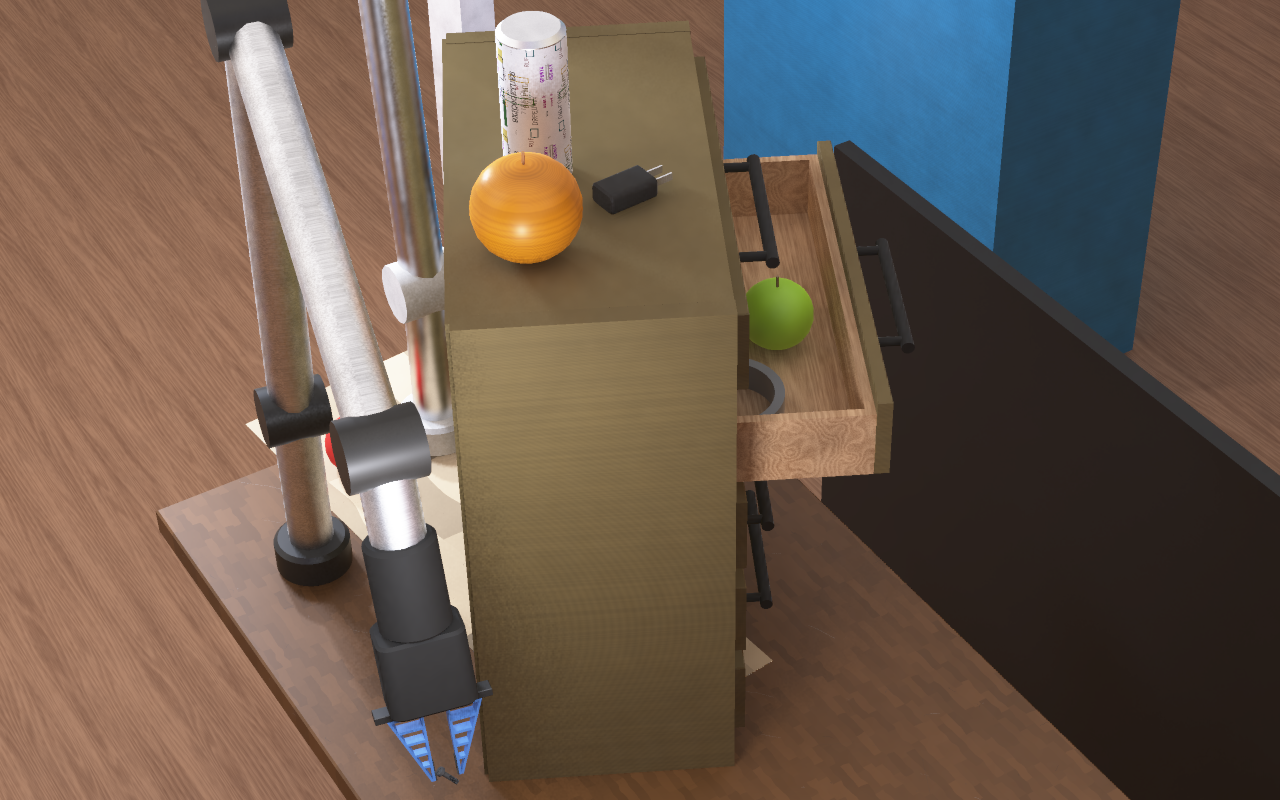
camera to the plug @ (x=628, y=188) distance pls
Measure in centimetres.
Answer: 182cm
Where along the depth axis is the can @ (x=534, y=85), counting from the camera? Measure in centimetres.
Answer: 179cm
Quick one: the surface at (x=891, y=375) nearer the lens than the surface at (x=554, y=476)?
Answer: no
